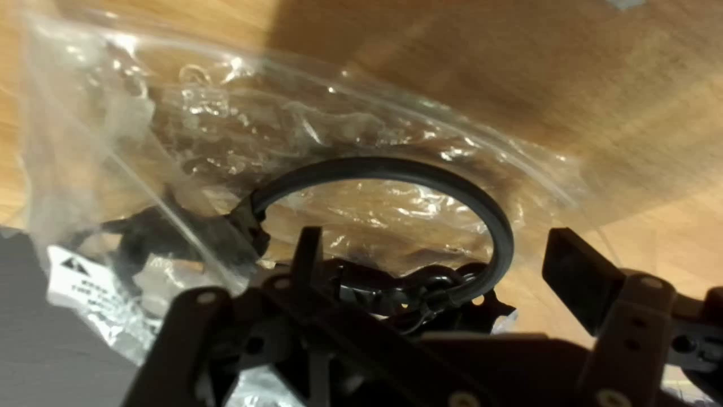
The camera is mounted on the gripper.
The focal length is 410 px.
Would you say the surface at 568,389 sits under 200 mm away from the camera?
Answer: yes
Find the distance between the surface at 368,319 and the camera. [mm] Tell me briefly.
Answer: Somewhere near 92 mm.
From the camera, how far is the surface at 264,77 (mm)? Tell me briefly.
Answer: About 121 mm.
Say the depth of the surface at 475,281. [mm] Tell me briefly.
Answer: About 192 mm.
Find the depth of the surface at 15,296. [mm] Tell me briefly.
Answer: Close to 449 mm.
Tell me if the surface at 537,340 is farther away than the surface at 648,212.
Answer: no
